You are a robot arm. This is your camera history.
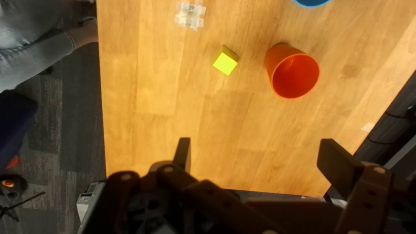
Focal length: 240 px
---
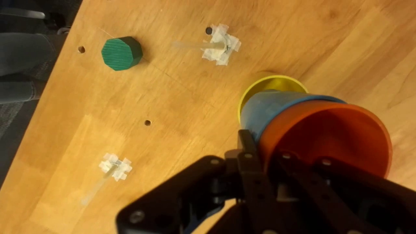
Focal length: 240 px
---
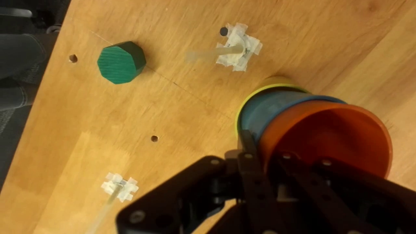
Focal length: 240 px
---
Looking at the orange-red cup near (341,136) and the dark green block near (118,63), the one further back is the dark green block.
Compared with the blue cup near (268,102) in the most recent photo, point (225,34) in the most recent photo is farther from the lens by 0.078 m.
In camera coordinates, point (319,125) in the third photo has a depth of 0.192 m.
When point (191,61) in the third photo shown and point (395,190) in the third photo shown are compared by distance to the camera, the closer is point (395,190) in the third photo shown.
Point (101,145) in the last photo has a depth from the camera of 0.320 m.
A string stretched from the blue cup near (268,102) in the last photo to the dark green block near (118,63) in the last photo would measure 0.151 m.
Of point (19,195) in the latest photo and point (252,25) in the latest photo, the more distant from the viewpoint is point (19,195) in the latest photo.
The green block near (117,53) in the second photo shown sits 0.285 m from the camera.
